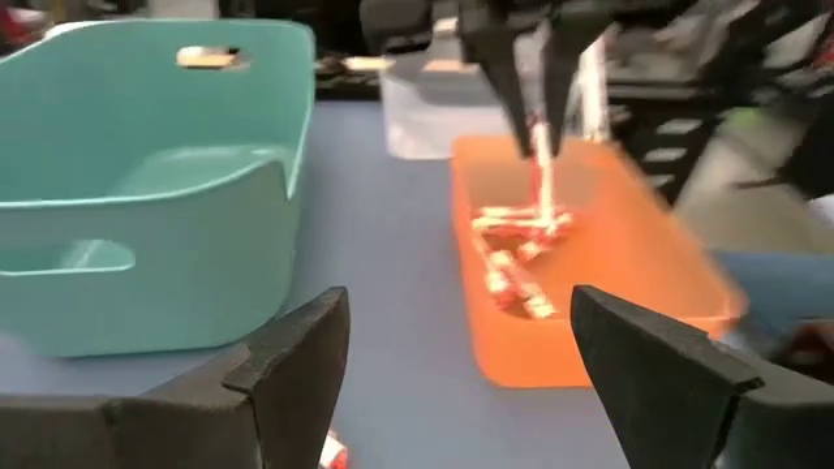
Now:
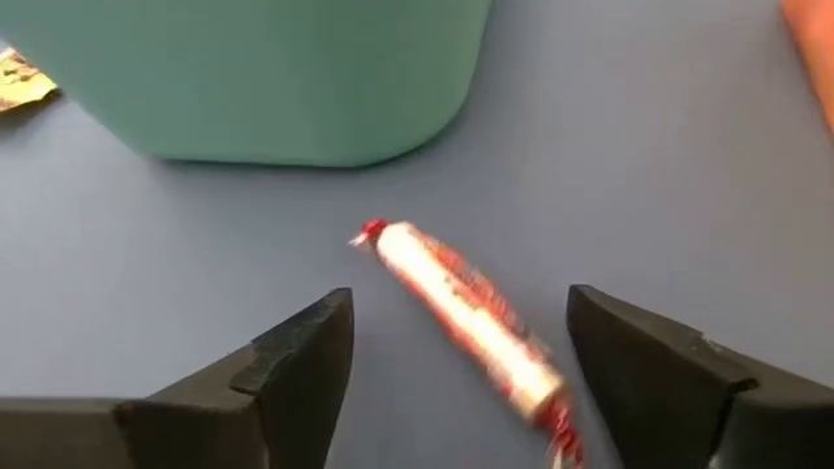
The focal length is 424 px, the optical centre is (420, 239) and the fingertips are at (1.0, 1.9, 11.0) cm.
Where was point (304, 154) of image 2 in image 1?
[170, 340]
